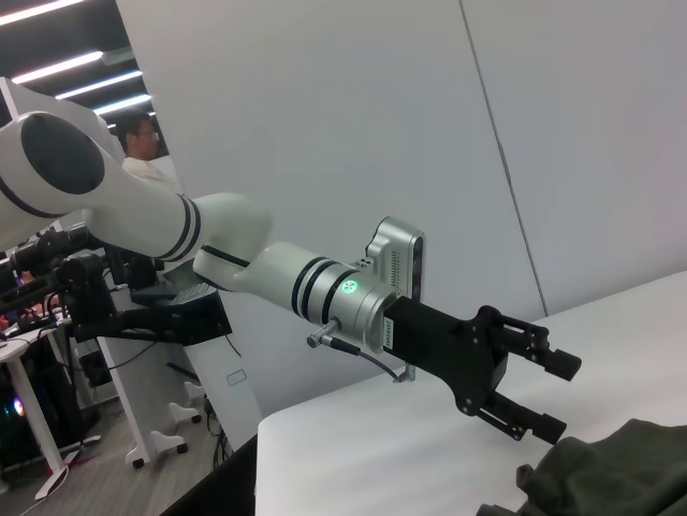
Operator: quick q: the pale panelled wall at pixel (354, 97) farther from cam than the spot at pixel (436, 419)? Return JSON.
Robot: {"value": true}
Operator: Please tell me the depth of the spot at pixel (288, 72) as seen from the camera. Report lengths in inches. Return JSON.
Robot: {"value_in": 31.6}
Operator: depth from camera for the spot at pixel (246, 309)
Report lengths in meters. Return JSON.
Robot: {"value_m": 0.826}
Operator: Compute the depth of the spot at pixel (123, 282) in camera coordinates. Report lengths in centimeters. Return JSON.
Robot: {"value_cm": 159.0}
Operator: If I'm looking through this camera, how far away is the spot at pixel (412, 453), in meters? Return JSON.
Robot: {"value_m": 0.584}
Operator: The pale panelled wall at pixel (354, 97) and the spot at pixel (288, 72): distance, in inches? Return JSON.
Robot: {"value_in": 3.4}
